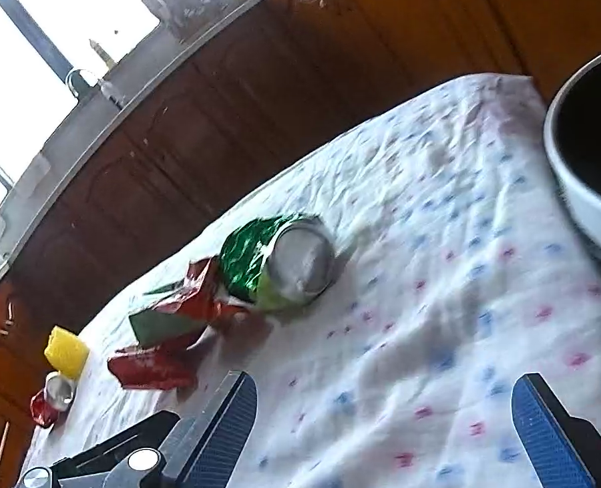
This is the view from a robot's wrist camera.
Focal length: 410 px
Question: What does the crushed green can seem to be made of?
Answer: Thin metal

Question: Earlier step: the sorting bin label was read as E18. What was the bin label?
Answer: E18

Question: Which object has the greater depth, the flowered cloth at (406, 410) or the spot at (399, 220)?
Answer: spot at (399, 220)

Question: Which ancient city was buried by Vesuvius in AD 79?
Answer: Pompeii

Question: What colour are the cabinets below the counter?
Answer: Brown

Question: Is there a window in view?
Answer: Yes, at the top left

